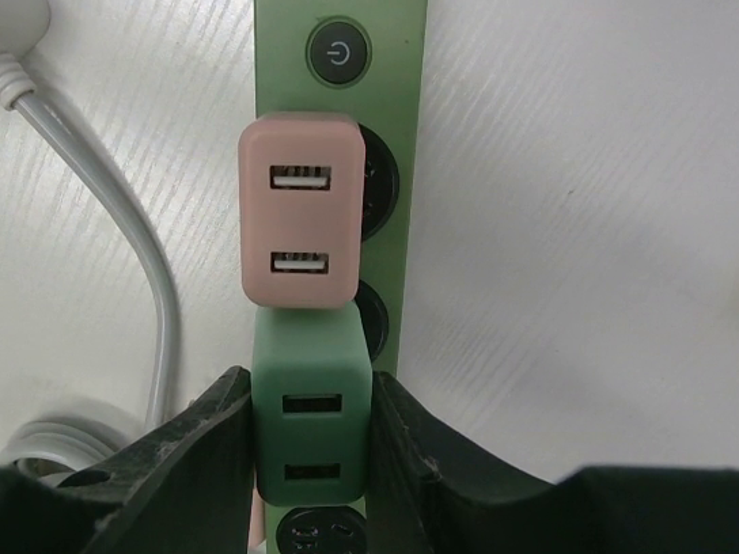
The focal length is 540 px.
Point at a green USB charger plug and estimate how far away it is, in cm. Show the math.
Position in the image: (311, 421)
Edges: (253, 403), (370, 403)
Size in pixels = 370 - 253 = 117 px
Physical size: about 2.5 cm
Depth = focal length * physical size / size in pixels = 540 * 2.5 / 117 = 11.5 cm
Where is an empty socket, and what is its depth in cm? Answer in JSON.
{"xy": [322, 541], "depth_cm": 20.7}
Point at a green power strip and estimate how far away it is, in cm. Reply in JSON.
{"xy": [406, 121], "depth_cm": 14.8}
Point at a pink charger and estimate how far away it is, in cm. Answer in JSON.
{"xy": [300, 209], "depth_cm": 11.1}
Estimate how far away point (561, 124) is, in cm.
17.4
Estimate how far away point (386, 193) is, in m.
0.152
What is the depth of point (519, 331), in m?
0.200
